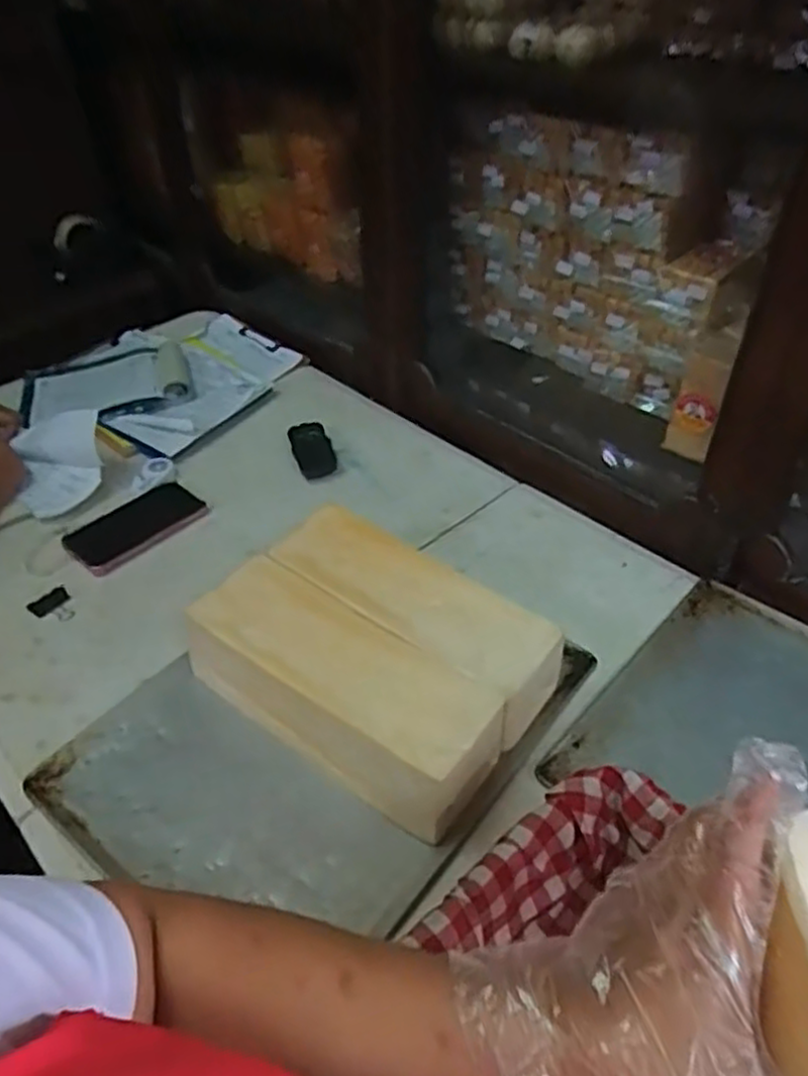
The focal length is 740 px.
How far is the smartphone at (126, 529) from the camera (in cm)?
90.5
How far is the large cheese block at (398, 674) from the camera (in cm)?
70.0
